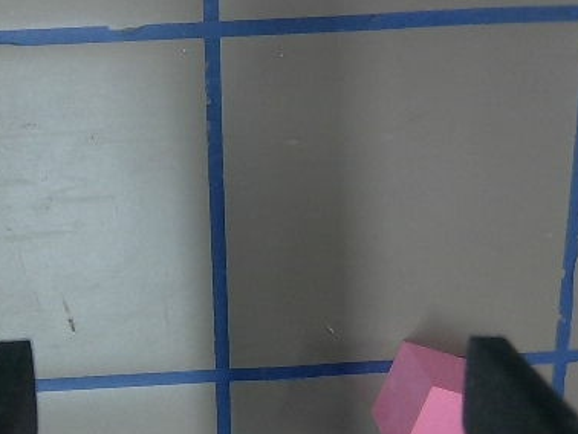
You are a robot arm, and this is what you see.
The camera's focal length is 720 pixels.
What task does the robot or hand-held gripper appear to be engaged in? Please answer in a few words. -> Picking up or placing a block
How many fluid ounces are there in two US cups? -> There are 16 US fluid ounces in two US cups.
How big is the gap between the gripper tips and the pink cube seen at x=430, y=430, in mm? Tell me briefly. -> Roughly 340 millimeters.
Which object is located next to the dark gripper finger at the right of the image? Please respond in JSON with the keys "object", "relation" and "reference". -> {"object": "pink block", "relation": "next to", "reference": "right gripper finger"}
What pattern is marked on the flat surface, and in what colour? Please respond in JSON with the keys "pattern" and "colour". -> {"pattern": "grid of lines", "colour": "blue"}
